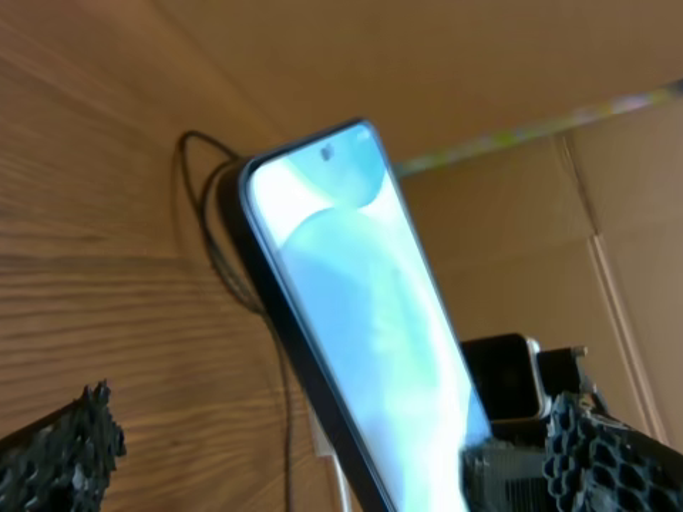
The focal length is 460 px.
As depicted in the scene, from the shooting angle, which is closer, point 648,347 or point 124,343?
point 124,343

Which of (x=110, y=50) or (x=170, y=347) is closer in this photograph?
(x=170, y=347)

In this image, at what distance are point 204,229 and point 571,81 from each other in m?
0.630

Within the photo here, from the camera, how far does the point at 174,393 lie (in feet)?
1.080

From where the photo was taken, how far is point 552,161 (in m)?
0.885

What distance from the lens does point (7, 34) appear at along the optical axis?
0.272 m

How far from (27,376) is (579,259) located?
0.859 m

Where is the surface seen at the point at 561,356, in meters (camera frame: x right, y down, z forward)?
(0.108, 0.049, 0.227)

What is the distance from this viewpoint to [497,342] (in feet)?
0.781

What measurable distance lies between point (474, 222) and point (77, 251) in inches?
30.20

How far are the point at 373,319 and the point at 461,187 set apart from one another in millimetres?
857

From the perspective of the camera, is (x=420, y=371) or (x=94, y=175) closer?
(x=420, y=371)

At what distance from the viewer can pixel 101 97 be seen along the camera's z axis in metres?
0.337

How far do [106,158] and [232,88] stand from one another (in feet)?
0.907

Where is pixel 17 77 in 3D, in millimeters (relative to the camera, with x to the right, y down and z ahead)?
(-193, -107, 271)

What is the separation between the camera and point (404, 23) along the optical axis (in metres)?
0.539

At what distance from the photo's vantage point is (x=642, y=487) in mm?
72

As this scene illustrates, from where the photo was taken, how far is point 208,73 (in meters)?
0.511

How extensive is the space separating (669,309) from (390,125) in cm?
57.2

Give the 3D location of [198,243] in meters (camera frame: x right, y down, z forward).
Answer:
(-0.126, -0.011, 0.407)

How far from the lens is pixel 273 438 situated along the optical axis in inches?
17.58

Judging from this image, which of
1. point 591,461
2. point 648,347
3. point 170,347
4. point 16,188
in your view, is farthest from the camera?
point 648,347

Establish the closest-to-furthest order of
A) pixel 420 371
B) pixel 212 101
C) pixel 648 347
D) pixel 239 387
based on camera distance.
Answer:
pixel 420 371 → pixel 239 387 → pixel 212 101 → pixel 648 347
